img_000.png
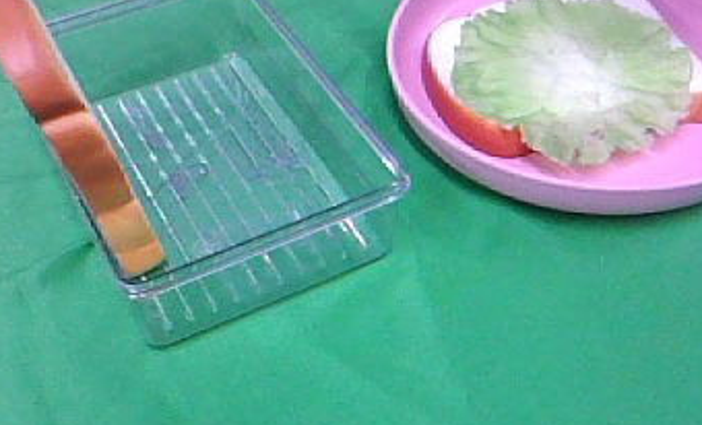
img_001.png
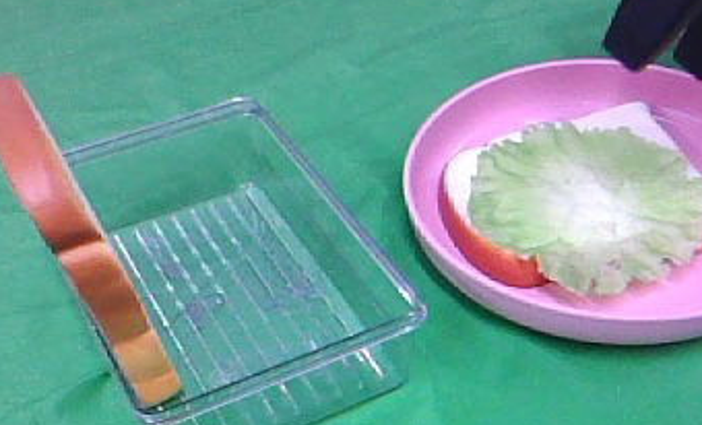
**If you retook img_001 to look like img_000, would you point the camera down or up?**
down

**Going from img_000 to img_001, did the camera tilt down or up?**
up

